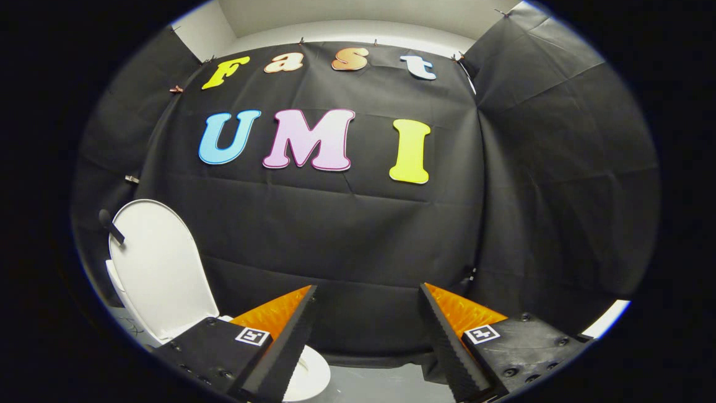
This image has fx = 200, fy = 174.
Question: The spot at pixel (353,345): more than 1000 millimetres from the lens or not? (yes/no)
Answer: No

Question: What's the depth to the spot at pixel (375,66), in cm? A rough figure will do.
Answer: 83 centimetres

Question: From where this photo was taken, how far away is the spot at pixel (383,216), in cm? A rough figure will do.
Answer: 71 centimetres

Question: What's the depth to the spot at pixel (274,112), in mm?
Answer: 781 millimetres

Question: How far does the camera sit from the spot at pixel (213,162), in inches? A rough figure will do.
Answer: 29 inches

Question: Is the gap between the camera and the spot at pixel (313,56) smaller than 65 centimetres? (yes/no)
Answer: No

